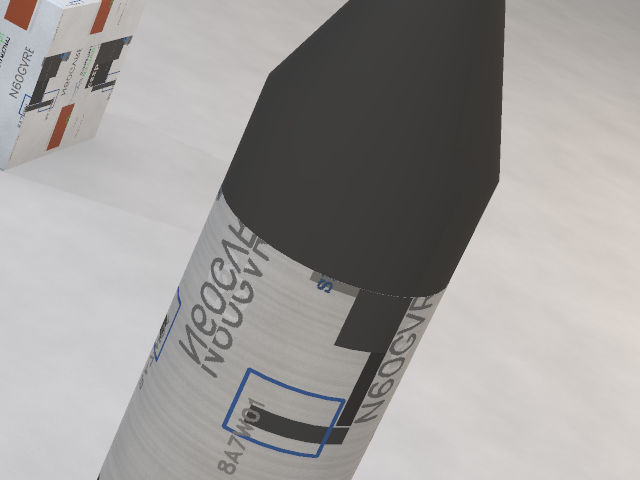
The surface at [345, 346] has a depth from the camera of 18.4 in.
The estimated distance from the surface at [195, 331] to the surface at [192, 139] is 18.8 in.
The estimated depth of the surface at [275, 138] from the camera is 18.0 in.
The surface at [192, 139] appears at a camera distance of 37.3 in.
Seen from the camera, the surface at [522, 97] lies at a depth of 53.1 in.
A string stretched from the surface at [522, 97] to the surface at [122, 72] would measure 18.0 in.
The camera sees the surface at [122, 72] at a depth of 39.4 in.
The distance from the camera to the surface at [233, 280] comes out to 18.4 in.
